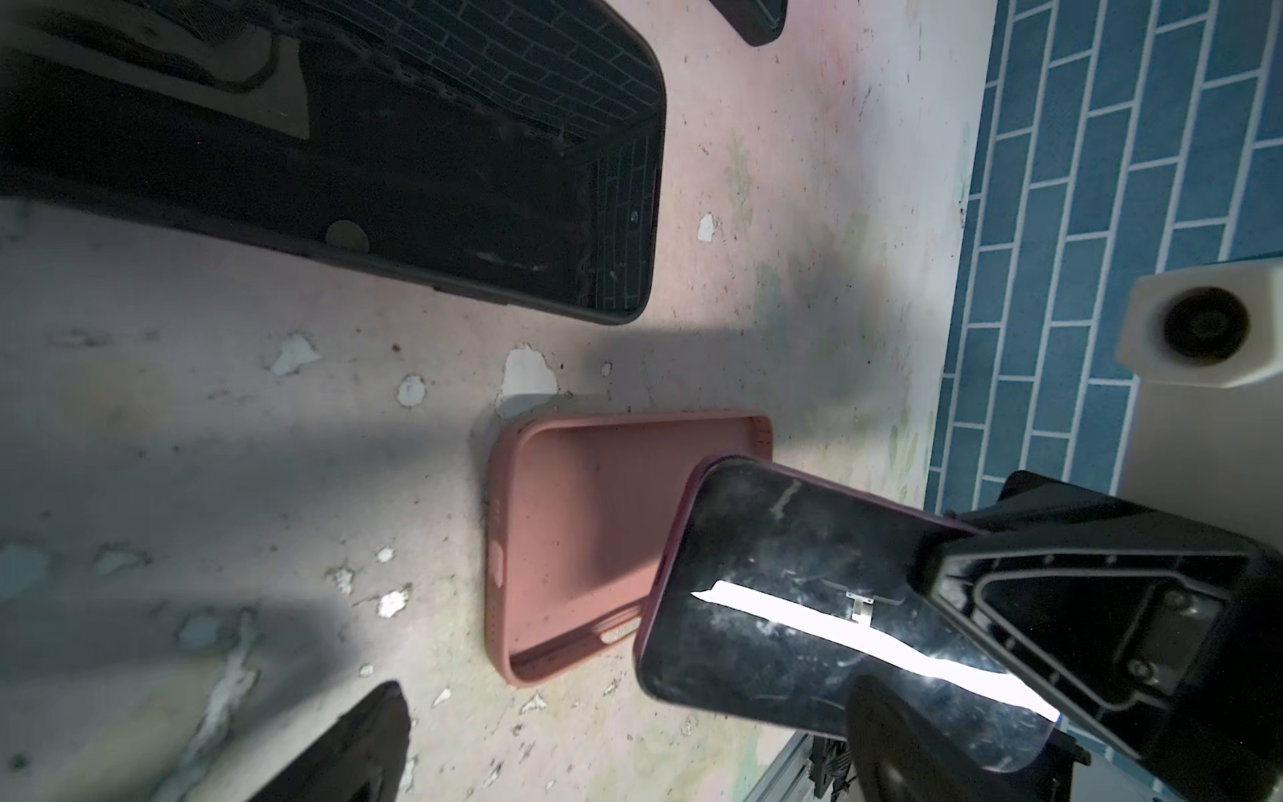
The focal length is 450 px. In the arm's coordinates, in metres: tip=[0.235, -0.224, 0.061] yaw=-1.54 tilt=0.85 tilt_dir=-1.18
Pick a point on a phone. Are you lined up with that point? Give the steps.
Phone: pixel (786, 608)
Spot straight below the gripper: (499, 612)
Offset right in the picture ≈ 0.058 m
Offset up in the picture ≈ -0.002 m
Picture right, in the arm's axes = (cos(yaw), sin(yaw)) = (cos(-1.54), sin(-1.54)) = (0.031, -1.000)
Picture up, in the arm's axes = (-sin(yaw), cos(yaw)) = (1.000, 0.031)
Move = offset right × picture right + offset up × picture up = 0.058 × (0.031, -1.000) + (-0.002) × (1.000, 0.031) = (0.000, -0.058) m
New position = tip + move = (0.235, -0.224) + (0.000, -0.058) = (0.235, -0.282) m
Distance to move = √(0.000² + (-0.058)²) = 0.058 m
Lined up (within 0.02 m)? 0.058 ≥ 0.02, so no
